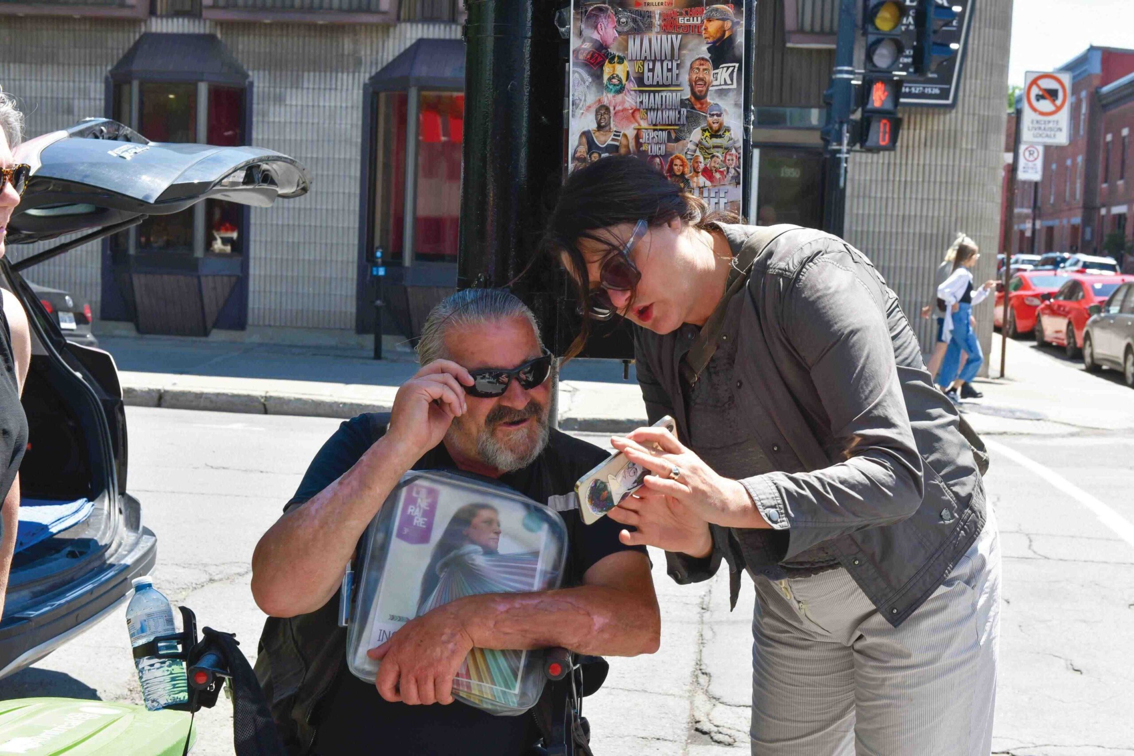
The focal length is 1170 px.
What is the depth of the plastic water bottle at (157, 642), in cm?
236.7
